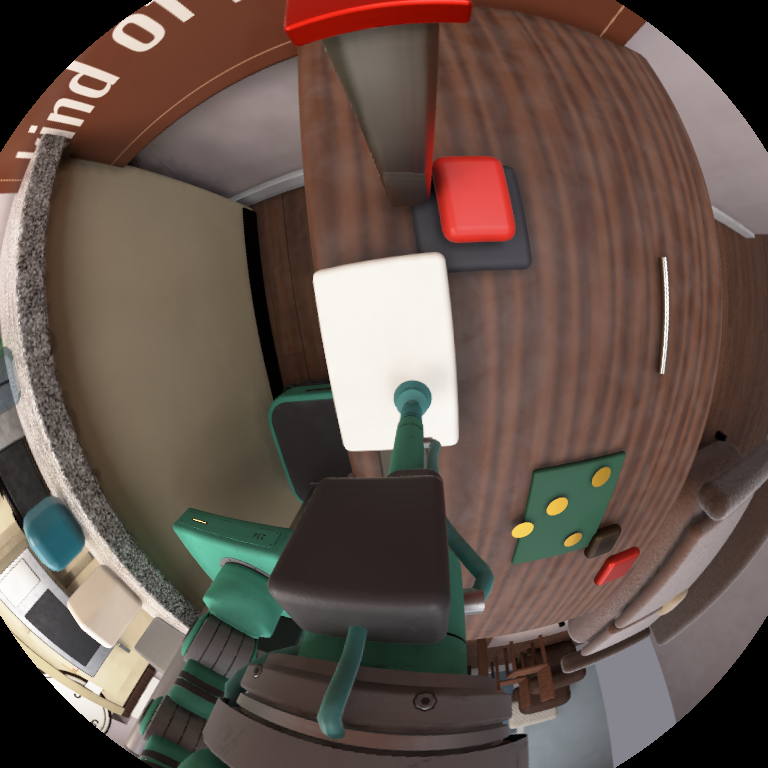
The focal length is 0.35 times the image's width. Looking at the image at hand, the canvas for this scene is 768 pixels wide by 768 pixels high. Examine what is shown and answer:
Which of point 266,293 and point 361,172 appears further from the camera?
point 266,293

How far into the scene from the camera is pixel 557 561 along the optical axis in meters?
0.37

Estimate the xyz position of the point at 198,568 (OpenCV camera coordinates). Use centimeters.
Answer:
(-54.2, 53.9, 52.6)

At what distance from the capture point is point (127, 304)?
42.5cm

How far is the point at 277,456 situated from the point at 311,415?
0.34 m

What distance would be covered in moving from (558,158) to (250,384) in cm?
109.1

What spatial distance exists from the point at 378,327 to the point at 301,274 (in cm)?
94.4

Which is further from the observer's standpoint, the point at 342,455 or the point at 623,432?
the point at 342,455

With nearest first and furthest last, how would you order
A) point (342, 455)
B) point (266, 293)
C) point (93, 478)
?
point (93, 478), point (342, 455), point (266, 293)

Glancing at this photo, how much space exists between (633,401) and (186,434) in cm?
98.7

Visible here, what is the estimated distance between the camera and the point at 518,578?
397 mm

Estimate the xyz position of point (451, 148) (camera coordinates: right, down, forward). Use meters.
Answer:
(0.074, -0.259, 0.211)

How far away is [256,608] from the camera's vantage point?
322mm

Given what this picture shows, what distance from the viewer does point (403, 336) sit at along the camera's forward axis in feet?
0.82

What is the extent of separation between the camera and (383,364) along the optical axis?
0.26 meters

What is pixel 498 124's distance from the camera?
0.620 feet

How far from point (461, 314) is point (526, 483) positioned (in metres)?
0.25

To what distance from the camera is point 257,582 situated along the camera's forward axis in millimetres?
361

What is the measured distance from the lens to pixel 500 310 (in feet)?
0.86

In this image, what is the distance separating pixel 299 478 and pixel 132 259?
0.98 metres

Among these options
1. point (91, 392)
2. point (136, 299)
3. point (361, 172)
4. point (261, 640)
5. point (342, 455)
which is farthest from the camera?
point (342, 455)

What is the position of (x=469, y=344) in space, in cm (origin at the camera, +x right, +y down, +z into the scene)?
(9.2, -4.3, 27.9)

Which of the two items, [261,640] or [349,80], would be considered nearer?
[349,80]
